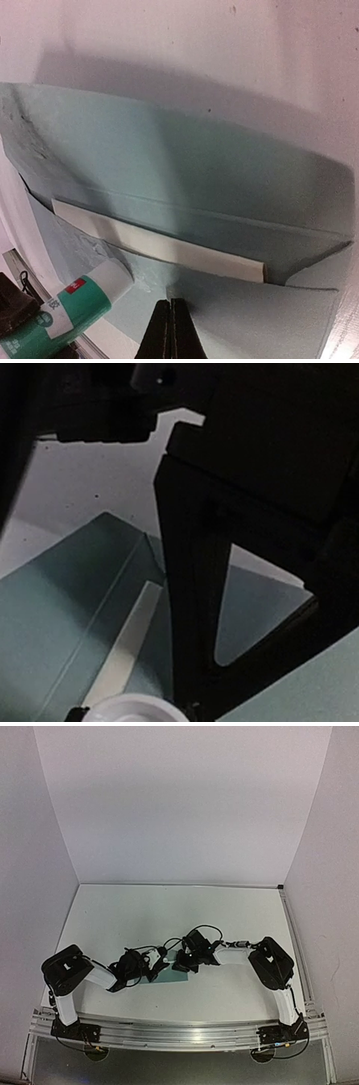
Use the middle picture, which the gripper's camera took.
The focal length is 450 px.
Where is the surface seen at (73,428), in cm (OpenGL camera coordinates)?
(-3.4, 3.6, -13.6)

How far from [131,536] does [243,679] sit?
0.08 meters

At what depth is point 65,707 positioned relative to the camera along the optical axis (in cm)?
14.5

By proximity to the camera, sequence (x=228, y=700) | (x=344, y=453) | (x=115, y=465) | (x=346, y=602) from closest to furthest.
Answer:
1. (x=344, y=453)
2. (x=346, y=602)
3. (x=228, y=700)
4. (x=115, y=465)

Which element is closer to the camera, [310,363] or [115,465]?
[310,363]

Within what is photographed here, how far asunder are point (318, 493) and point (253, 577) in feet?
0.34

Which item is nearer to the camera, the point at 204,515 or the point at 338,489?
the point at 338,489

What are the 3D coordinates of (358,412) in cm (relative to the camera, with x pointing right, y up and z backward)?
(2.8, 2.0, -6.5)

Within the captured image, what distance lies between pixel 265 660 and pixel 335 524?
5.7 centimetres

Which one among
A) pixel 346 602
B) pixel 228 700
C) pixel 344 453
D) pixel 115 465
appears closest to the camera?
pixel 344 453

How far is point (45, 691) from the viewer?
0.15 m

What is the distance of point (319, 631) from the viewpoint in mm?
105

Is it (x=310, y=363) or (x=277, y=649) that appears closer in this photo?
(x=310, y=363)

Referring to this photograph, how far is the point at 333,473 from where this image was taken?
71 millimetres

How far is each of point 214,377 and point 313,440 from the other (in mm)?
21

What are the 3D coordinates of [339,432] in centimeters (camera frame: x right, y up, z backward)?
(2.6, 1.7, -6.7)

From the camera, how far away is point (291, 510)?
8.1cm

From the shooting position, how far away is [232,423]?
79mm

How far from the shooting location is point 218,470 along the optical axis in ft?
0.29

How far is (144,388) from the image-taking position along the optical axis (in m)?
0.08

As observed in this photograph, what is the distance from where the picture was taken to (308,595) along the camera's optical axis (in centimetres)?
16.9
